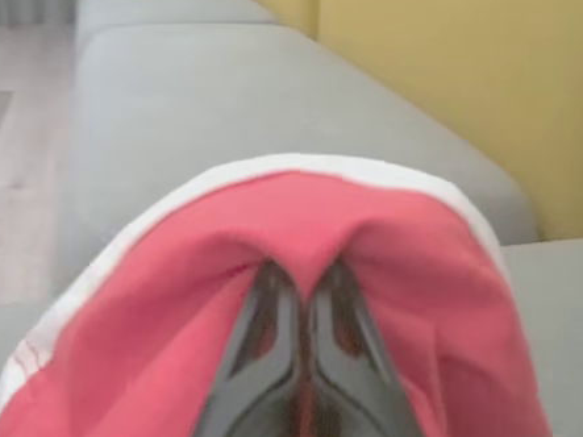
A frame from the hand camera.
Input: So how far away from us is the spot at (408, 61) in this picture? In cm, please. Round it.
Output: 119 centimetres
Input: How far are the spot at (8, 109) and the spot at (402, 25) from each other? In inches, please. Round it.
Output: 58 inches
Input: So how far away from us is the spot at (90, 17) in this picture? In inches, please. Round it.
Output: 75 inches
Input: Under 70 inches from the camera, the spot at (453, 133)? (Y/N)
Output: Y
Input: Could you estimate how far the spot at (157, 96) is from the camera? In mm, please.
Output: 1004 millimetres
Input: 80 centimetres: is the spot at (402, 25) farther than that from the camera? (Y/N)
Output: Y
